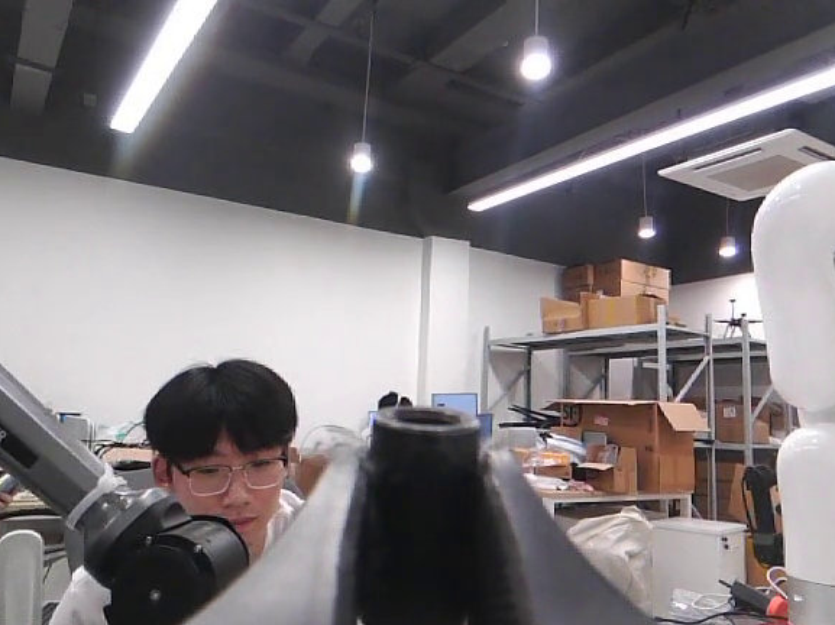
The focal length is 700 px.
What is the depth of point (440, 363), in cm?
462.2
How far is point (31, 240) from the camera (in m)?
3.47
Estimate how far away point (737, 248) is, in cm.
524.1
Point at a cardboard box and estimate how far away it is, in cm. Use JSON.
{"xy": [563, 317], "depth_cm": 463.8}
